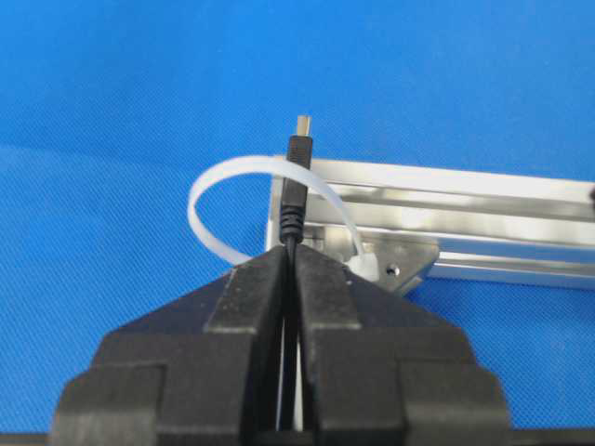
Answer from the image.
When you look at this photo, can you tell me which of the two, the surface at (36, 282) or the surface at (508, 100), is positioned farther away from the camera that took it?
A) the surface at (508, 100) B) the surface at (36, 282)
A
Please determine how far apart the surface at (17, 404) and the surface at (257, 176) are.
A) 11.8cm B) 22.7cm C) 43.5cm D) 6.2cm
A
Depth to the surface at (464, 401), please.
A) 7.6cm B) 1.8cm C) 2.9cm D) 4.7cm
A
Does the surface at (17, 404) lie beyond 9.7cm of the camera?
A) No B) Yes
B
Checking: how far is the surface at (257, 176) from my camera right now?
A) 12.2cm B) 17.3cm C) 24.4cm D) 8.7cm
C
